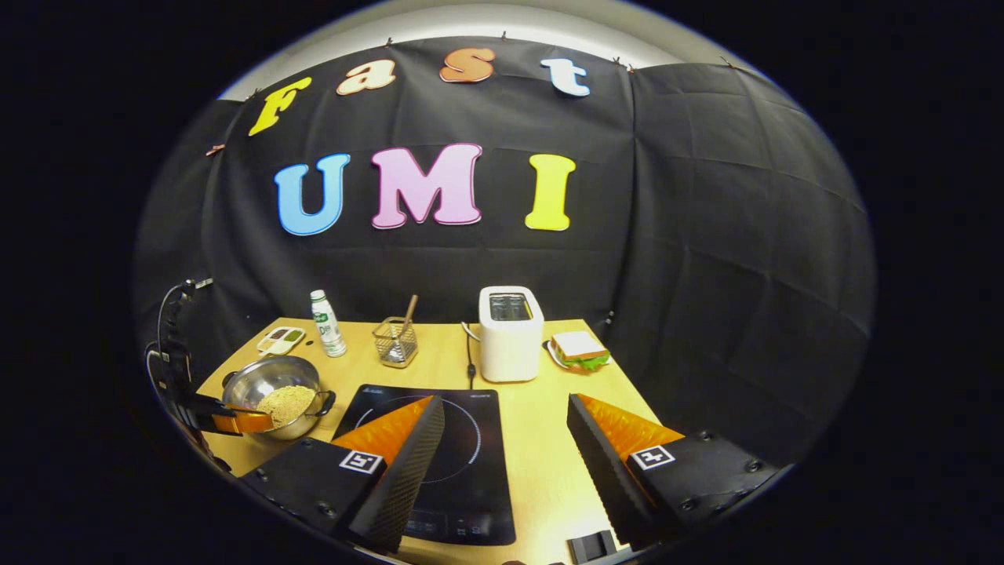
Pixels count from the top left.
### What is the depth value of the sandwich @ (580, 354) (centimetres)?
55.1 centimetres.

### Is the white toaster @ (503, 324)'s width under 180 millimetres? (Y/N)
Y.

